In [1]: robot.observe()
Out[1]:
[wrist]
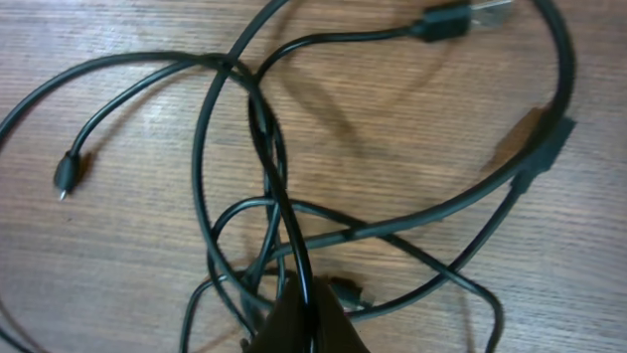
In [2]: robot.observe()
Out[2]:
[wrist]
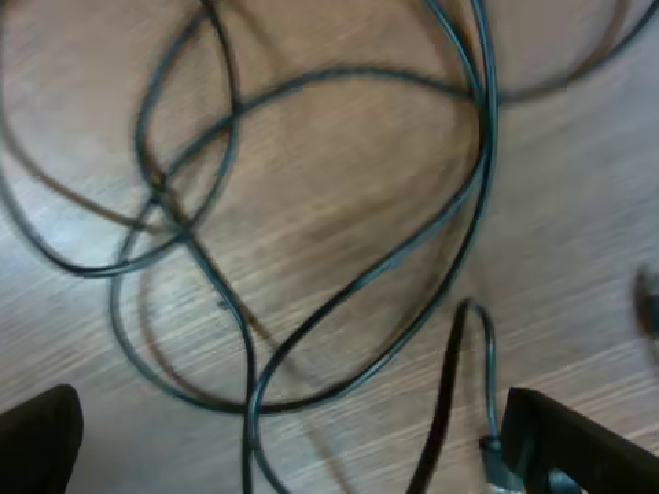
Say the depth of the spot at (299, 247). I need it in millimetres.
172 mm

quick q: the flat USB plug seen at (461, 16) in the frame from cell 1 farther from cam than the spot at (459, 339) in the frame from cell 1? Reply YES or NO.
NO

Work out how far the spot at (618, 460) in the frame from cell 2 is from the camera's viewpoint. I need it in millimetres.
68 mm

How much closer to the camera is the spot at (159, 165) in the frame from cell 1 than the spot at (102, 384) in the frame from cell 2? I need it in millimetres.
31 mm

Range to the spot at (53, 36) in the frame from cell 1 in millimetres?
145 mm

